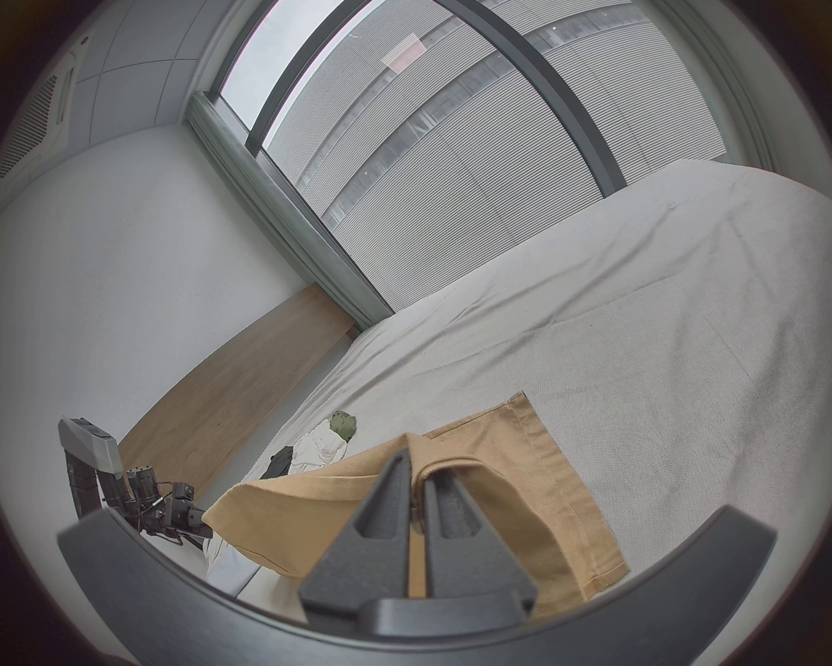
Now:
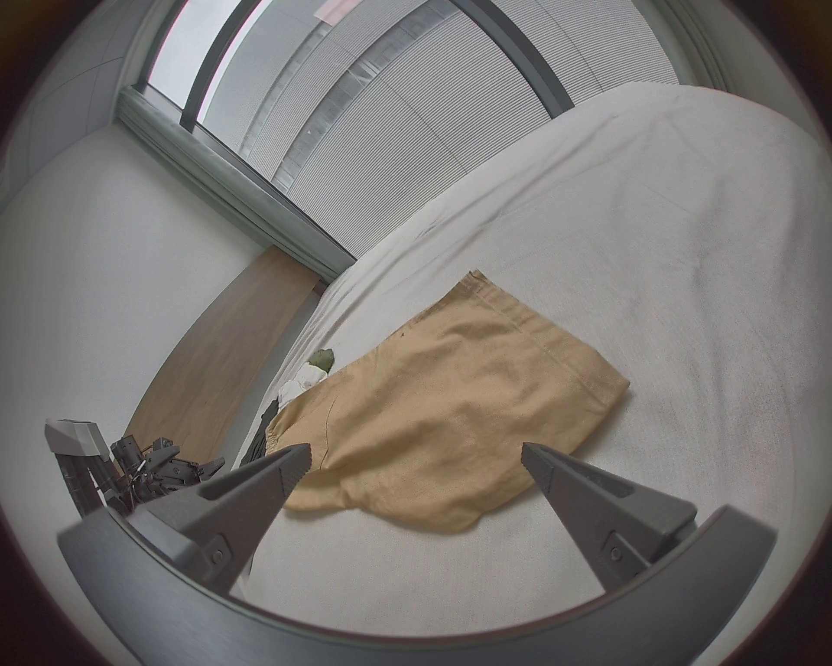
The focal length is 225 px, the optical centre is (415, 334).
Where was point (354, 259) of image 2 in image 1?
[391, 312]
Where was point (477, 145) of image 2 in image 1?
[527, 217]
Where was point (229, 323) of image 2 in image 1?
[258, 352]
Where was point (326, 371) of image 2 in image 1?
[346, 441]
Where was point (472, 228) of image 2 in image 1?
[520, 327]
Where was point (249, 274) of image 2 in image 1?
[288, 306]
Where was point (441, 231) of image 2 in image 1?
[486, 318]
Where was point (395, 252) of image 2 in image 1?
[434, 322]
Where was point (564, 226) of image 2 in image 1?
[621, 363]
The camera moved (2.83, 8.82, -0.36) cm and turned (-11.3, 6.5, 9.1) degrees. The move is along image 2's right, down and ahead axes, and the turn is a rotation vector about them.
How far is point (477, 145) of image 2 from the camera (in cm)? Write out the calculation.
Match in image 1: (527, 217)
Lens distortion: too large to triangulate
Estimated depth ~ 82.4 cm
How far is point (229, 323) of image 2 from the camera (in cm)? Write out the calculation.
Match in image 1: (258, 352)
Lens distortion: too large to triangulate
Estimated depth ~ 91.1 cm
